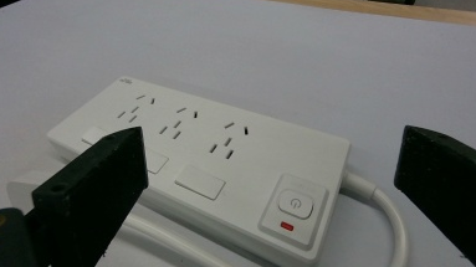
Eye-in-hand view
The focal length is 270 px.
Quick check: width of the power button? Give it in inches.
0.5 inches
